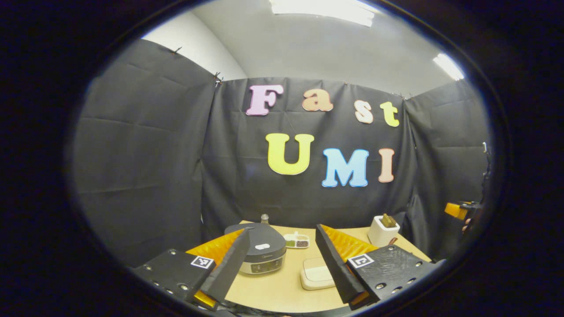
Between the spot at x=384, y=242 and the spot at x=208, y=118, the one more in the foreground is the spot at x=384, y=242.
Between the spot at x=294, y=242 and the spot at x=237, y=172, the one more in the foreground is the spot at x=294, y=242.
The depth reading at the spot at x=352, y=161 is 96 centimeters.
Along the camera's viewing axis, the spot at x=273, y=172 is 102 centimeters out.
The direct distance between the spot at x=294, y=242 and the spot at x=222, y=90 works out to 150 centimeters.
